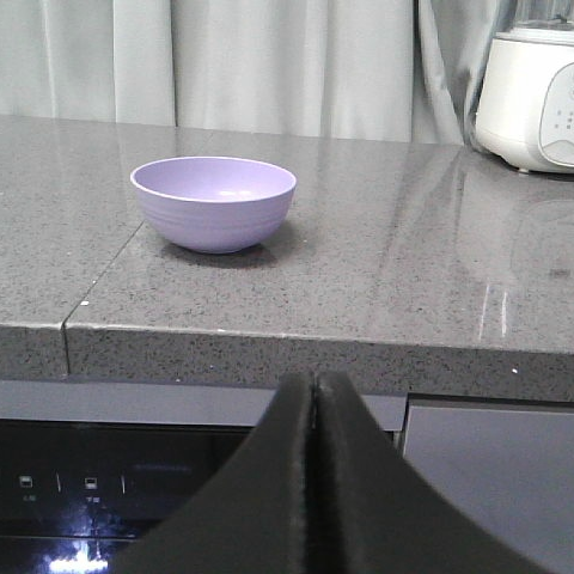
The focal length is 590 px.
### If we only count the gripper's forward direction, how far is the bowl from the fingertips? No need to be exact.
0.31 meters.

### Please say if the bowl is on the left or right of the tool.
Left.

